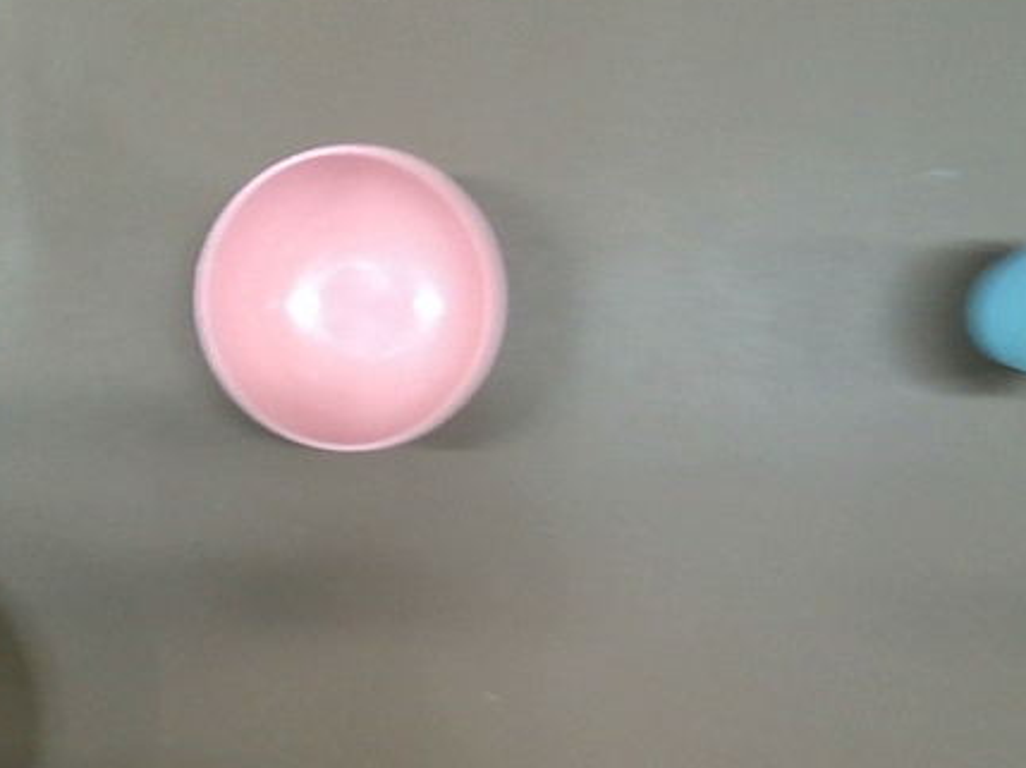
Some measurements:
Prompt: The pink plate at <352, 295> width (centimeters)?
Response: Best guess: 13.9 cm.

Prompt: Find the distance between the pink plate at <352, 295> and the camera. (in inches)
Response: The camera is 17.8 in from the pink plate at <352, 295>.

